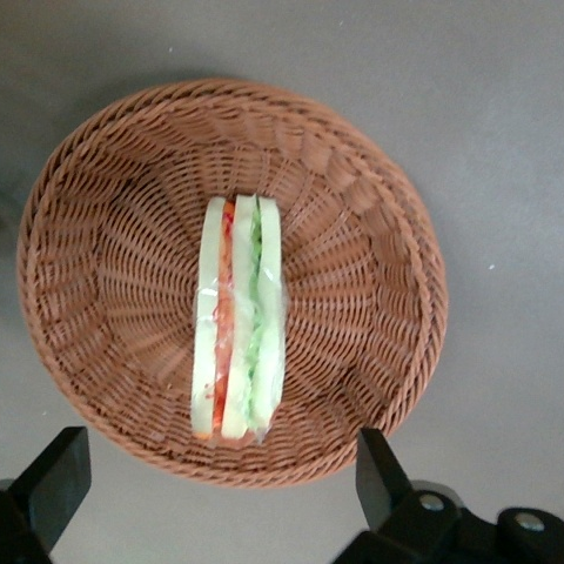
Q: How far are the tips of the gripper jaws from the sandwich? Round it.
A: 4 inches.
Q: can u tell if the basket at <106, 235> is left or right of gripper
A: Left.
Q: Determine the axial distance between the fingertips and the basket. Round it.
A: 8 inches more.
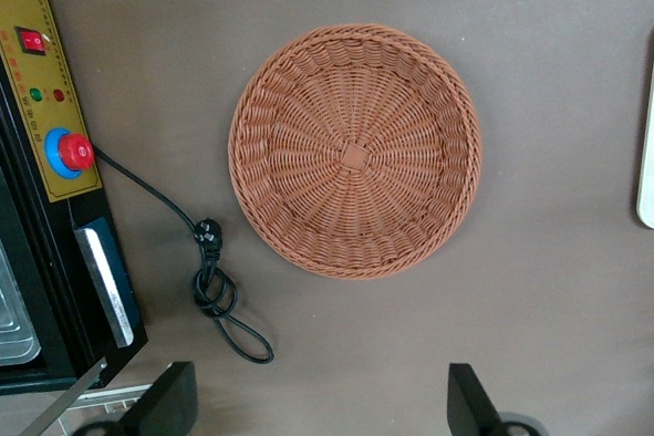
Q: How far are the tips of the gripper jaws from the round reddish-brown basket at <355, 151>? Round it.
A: 16 inches.
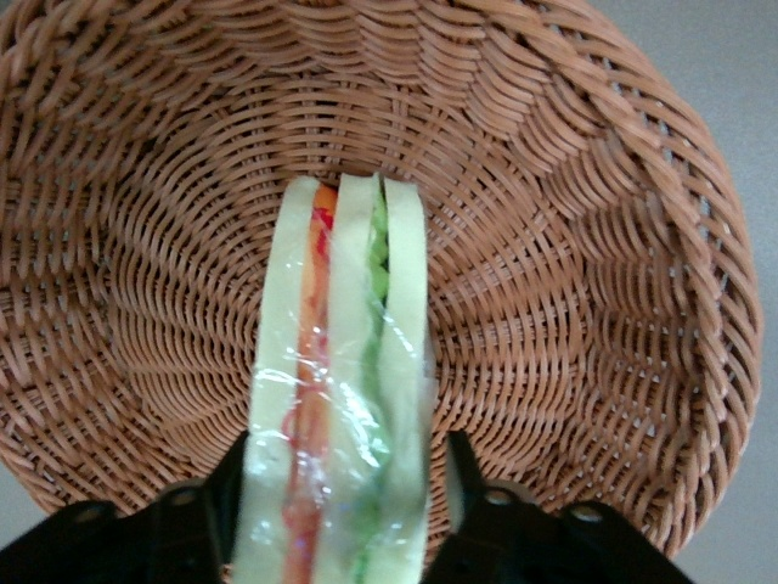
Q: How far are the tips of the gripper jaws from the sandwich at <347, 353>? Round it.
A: 2 inches.
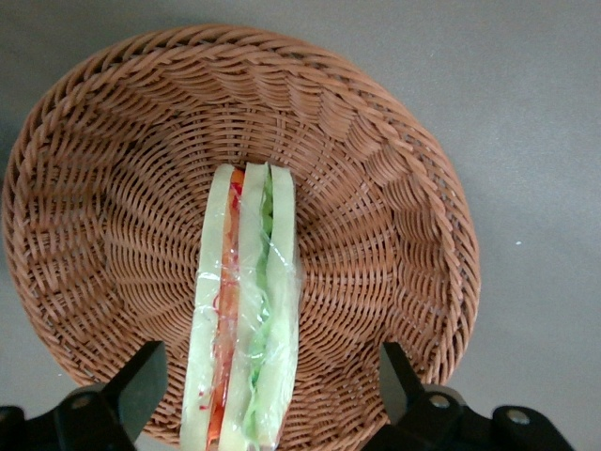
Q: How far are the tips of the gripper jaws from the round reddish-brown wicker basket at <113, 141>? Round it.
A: 7 inches.
